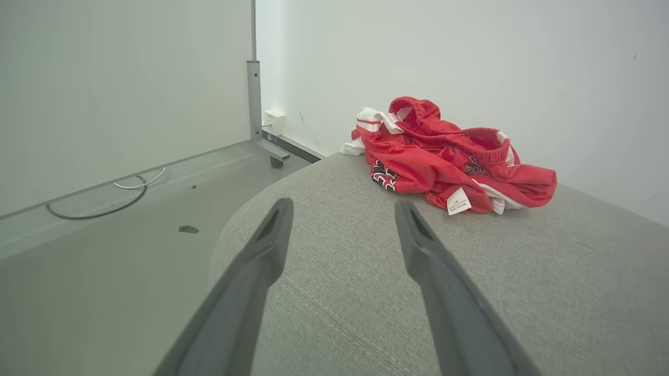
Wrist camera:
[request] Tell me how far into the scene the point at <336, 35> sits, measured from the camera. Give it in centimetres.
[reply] 81.0
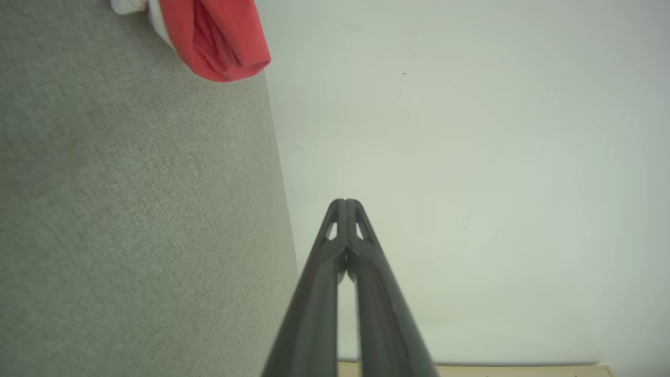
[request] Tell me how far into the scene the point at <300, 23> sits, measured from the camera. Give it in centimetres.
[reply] 49.5
